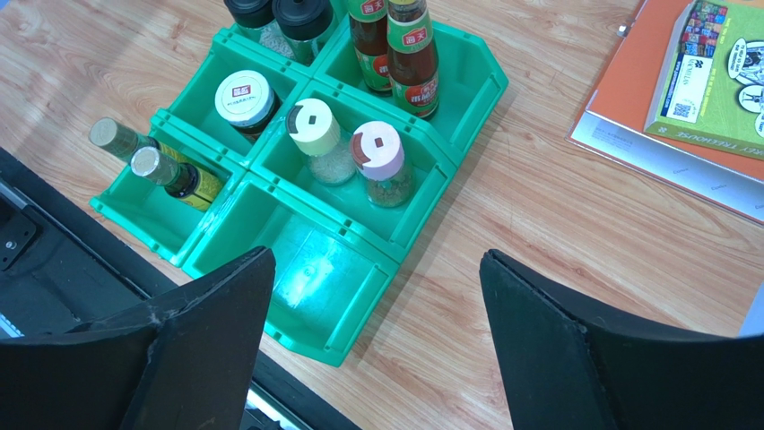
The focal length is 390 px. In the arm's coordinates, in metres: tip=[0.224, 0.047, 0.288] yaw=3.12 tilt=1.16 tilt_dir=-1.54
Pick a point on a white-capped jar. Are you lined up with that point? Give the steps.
White-capped jar: at (247, 102)
Spot straight below the gripper: (409, 299)
Error right in the picture: about -0.158 m
Error up in the picture: about 0.195 m
Picture right, in the arm's axes = (cos(yaw), sin(yaw)) = (cos(3.12), sin(3.12)) = (-1.000, 0.022)
Picture up, in the arm's axes = (-sin(yaw), cos(yaw)) = (-0.022, -1.000)
Move = error right * picture right + error up * picture up = -0.158 * (-1.000, 0.022) + 0.195 * (-0.022, -1.000) = (0.154, -0.198) m
New position = tip + move = (0.224, 0.047) + (0.154, -0.198) = (0.378, -0.151) m
Distance to move = sqrt(0.154^2 + (-0.198)^2) = 0.251 m
Lined up (within 0.02 m)? 0.251 >= 0.02, so no
